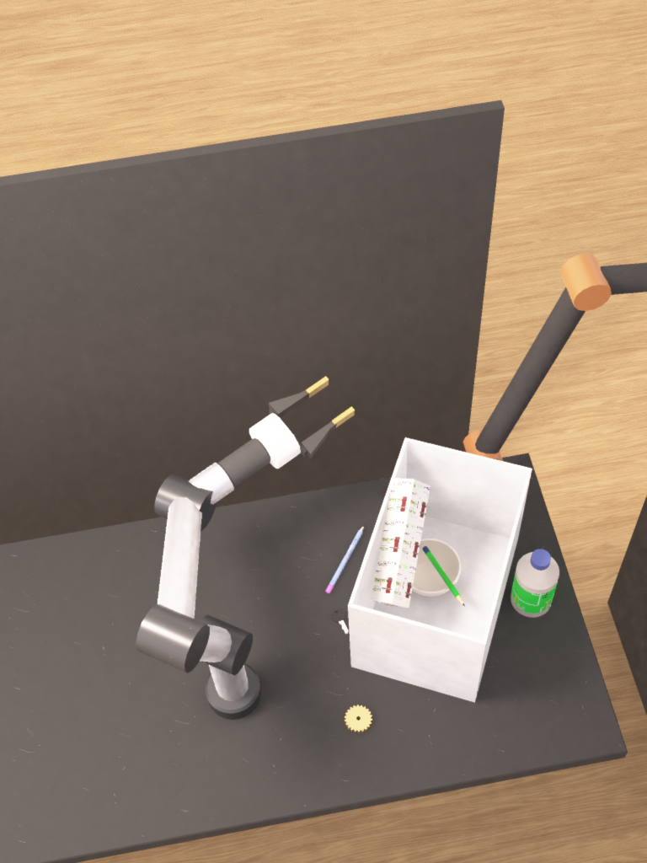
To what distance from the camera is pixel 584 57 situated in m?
3.75

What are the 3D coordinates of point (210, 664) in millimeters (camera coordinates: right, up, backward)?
(-161, -330, -1659)

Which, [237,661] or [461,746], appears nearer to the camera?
[237,661]

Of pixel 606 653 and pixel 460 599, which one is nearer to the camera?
pixel 460 599

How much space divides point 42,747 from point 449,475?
0.76 meters

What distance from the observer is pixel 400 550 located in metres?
1.74

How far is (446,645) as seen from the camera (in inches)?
65.74

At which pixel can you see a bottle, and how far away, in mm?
(534, 583), 1800 mm

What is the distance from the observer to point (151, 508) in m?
2.67

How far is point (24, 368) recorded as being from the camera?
2188 millimetres

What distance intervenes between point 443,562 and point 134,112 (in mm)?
2285

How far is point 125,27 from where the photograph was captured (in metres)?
3.93

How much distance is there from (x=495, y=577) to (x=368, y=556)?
1.005 feet

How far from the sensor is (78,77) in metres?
3.80

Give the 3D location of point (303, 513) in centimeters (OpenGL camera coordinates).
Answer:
(-3.4, -14.1, -200.9)

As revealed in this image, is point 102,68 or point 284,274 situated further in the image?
point 102,68

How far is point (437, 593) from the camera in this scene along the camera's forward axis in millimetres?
1869

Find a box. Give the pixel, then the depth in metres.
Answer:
[400, 543], 1.741 metres

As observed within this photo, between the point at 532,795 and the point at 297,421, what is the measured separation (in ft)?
3.03
